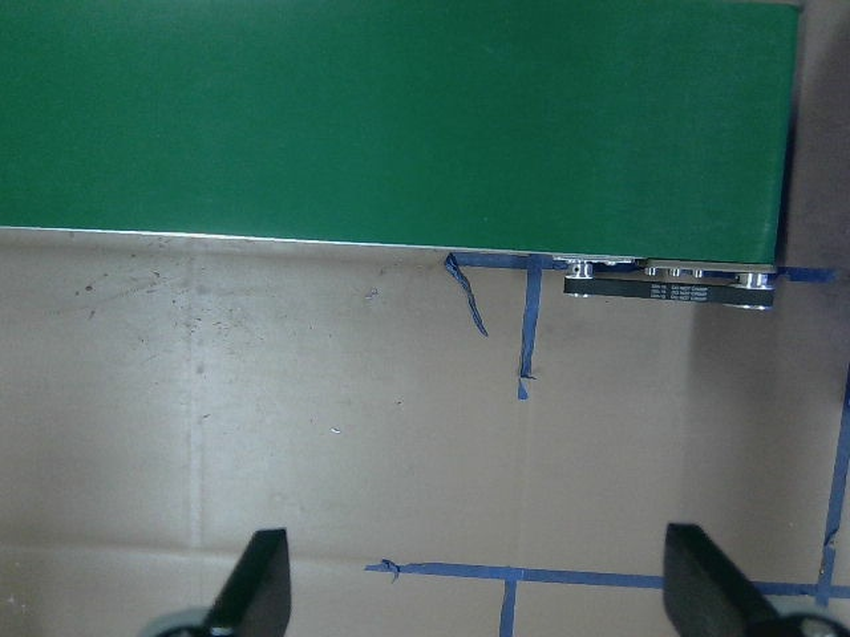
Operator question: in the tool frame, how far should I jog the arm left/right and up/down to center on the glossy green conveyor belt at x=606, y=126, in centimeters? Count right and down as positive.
9.4, -14.8
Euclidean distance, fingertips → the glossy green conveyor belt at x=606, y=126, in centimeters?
28.6
